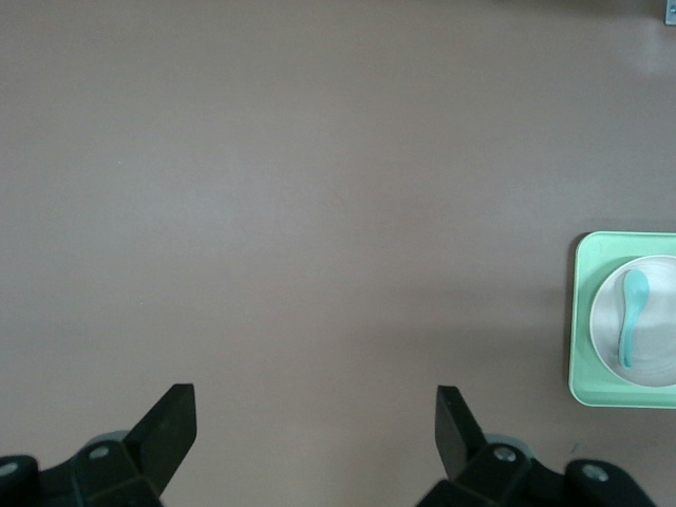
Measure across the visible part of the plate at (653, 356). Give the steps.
Actual size ≈ 18.5 cm
Edges: (632, 261), (632, 382)
Apparent size = 382 - 261 = 121 px
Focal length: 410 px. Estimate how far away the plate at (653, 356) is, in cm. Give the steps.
Depth = focal length × actual size / apparent size = 410 × 18.5 / 121 = 62.7 cm
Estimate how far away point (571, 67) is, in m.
0.610
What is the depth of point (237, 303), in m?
0.619
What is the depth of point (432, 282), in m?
0.619
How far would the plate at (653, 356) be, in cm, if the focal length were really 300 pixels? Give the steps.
Depth = focal length × actual size / apparent size = 300 × 18.5 / 121 = 45.9 cm
